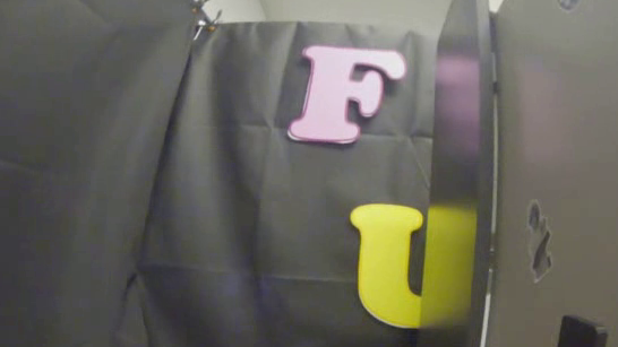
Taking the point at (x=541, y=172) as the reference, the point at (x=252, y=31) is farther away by 79cm.
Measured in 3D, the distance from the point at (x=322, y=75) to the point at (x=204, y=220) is 53cm.
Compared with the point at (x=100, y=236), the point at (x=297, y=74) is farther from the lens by 29cm.
